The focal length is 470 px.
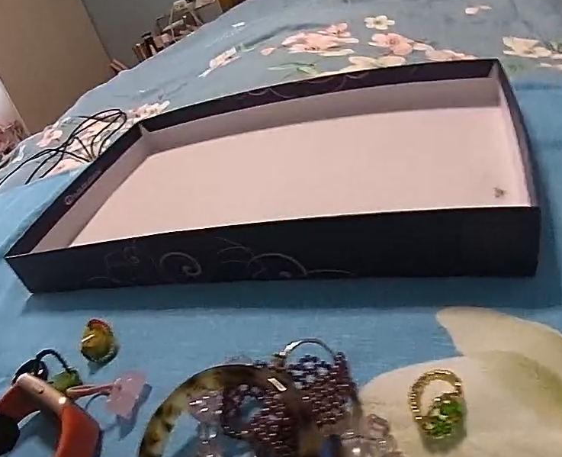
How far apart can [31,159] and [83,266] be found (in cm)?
90.2

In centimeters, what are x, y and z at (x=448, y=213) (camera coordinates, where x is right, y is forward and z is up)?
(5.8, 15.8, 0.7)

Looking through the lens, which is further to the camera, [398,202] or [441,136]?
[441,136]

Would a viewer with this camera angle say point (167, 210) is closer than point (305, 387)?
No

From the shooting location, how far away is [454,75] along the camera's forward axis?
0.973 feet

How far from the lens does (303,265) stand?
19.5 cm

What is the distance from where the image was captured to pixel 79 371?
0.655 ft

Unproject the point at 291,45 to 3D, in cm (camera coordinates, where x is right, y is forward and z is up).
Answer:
(1.6, 73.4, 30.5)

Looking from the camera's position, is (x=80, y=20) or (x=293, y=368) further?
(x=80, y=20)

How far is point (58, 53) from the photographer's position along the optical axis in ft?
8.07

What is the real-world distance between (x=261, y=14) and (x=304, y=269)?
154.9 cm

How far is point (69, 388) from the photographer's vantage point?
0.596 feet

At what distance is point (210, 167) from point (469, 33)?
700 millimetres

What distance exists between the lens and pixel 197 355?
183 millimetres

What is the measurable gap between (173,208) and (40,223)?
98mm

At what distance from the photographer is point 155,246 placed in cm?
21.4

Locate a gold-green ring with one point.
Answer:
(436,408)

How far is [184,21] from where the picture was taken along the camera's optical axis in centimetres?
245.4
